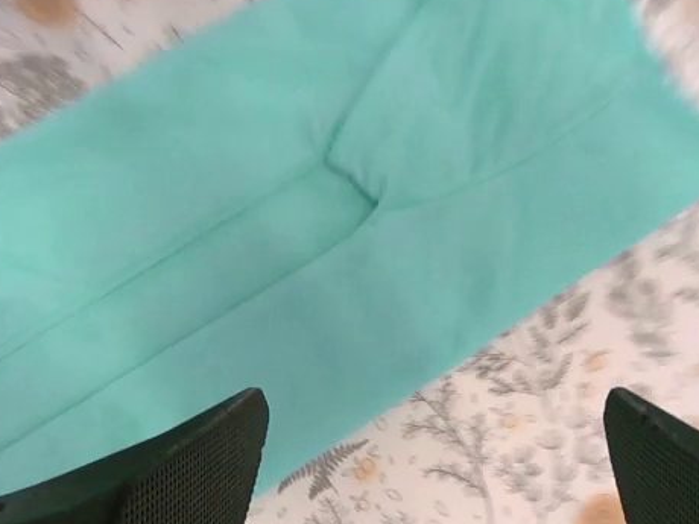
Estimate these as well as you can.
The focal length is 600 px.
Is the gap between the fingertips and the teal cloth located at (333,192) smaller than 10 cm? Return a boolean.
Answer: False
